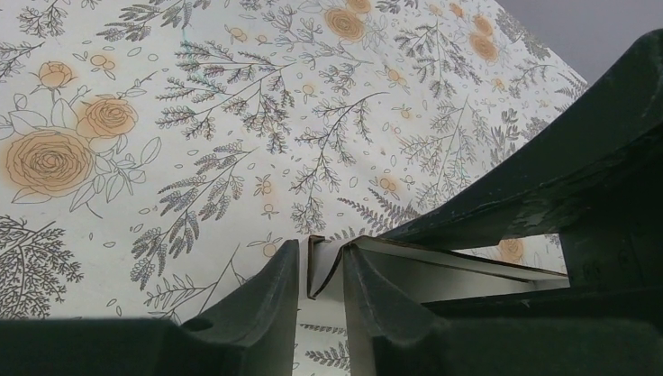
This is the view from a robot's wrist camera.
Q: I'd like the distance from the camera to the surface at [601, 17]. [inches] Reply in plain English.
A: The distance between the lens and the surface at [601, 17] is 20.7in.
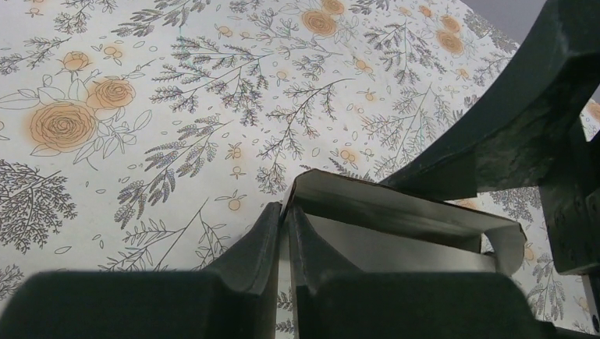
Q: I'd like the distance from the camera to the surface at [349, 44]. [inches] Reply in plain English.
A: The distance between the lens and the surface at [349, 44] is 14.2in.
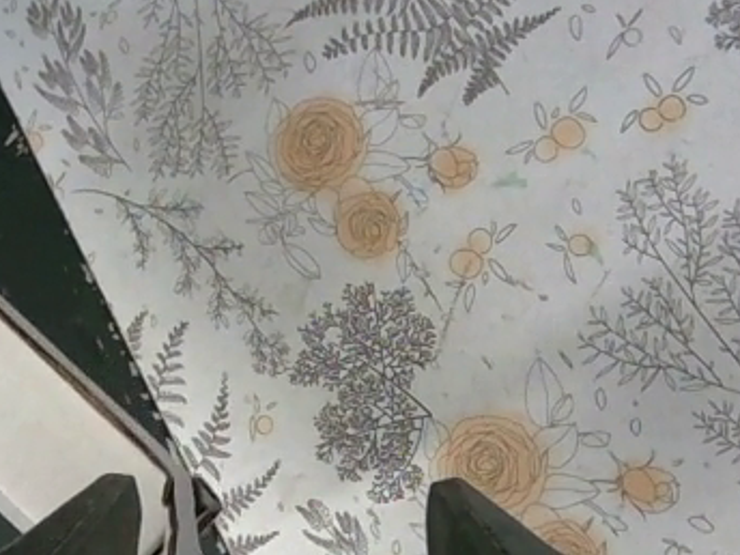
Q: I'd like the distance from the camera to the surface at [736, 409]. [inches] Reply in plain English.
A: The distance between the lens and the surface at [736, 409] is 13.1in.
